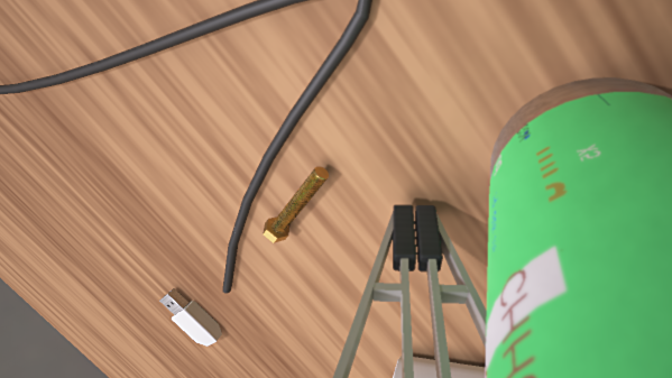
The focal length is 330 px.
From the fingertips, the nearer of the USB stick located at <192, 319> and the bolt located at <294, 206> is the bolt.
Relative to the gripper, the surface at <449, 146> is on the right.
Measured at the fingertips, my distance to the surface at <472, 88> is 2 inches.
